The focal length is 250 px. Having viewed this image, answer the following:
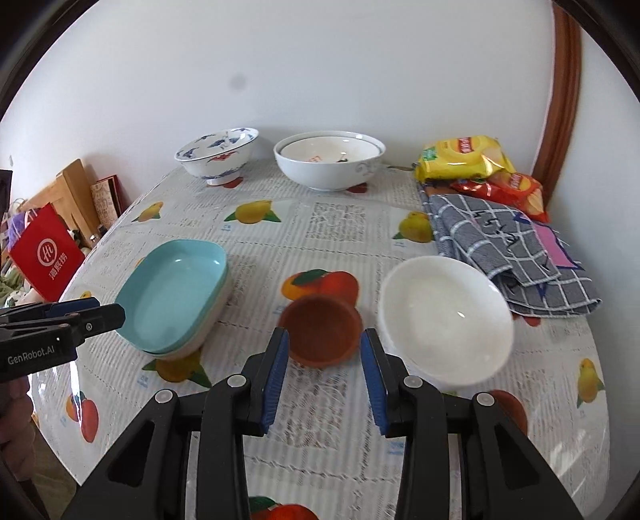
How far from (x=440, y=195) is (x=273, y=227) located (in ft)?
0.812

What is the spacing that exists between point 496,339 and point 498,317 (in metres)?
0.021

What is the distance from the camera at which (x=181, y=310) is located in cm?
23.8

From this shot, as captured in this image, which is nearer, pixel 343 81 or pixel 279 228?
pixel 279 228

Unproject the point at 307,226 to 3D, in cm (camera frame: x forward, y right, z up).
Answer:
(34.3, -2.5, 6.5)

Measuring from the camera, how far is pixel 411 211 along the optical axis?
1.176 ft

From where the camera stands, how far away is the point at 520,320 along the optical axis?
22.6cm

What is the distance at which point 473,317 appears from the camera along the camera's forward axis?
197mm

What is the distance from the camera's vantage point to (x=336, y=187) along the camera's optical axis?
0.378 metres

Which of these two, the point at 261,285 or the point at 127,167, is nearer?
the point at 261,285

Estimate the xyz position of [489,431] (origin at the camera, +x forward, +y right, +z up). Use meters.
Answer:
(0.049, 0.048, -0.046)

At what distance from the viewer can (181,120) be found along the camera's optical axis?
473 millimetres

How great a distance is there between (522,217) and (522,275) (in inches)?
4.53

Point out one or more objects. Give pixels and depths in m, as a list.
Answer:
- blue plate (176, 288): 0.256 m
- checked cloth (500, 240): 0.276 m
- small brown bowl (322, 330): 0.218 m
- large white bowl (330, 164): 0.332 m
- blue-and-white patterned bowl (218, 154): 0.366 m

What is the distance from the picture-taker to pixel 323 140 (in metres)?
0.463

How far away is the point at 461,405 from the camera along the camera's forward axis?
0.066 m

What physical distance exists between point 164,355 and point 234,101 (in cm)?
54.5

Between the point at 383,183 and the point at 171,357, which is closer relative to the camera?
the point at 171,357
